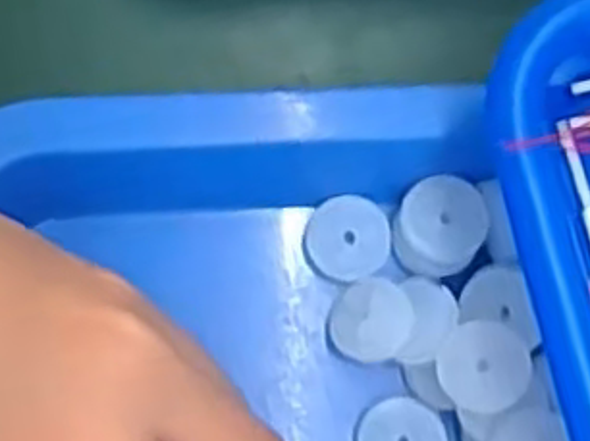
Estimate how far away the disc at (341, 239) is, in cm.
29.5
